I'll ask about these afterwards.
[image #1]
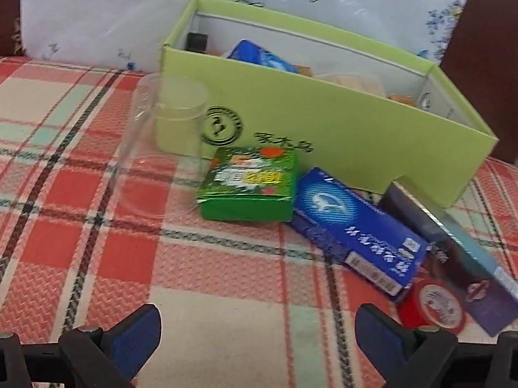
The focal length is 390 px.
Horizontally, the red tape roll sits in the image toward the right.
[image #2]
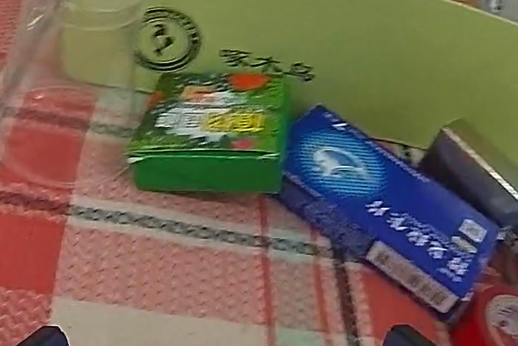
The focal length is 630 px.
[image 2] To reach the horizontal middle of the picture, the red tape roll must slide left.
